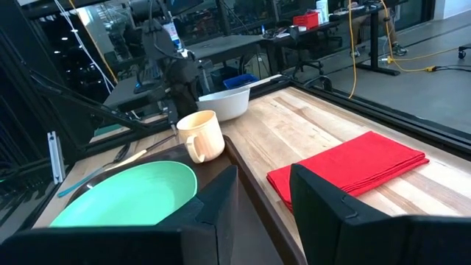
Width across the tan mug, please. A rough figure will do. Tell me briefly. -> The width of the tan mug is 3 in.
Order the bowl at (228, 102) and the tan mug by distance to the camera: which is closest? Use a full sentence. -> Of the bowl at (228, 102) and the tan mug, the camera is closer to the tan mug.
